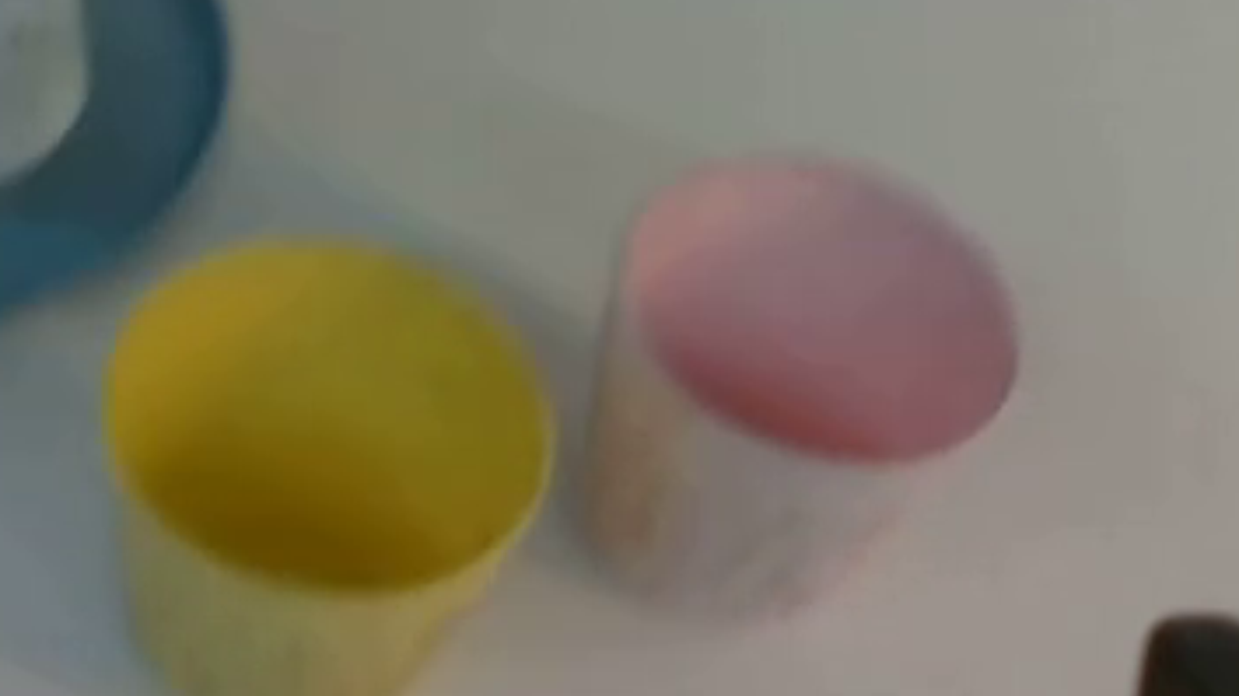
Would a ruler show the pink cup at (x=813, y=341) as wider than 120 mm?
No.
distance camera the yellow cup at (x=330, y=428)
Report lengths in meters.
The yellow cup at (x=330, y=428) sits about 0.456 m away.
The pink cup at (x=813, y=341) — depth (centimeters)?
Maybe 49.2 cm.
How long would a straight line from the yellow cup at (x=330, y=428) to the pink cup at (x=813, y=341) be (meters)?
Estimated: 0.117 m.
